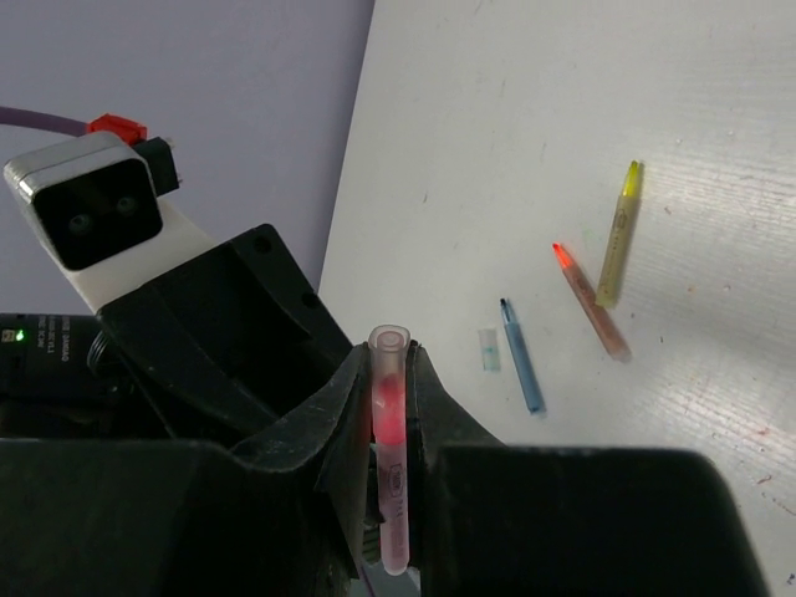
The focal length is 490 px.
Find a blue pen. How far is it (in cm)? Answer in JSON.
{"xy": [531, 392], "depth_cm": 41.6}
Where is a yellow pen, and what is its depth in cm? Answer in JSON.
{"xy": [610, 286], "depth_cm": 36.1}
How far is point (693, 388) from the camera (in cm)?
31.4
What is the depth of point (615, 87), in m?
0.365
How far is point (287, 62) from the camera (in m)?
0.663
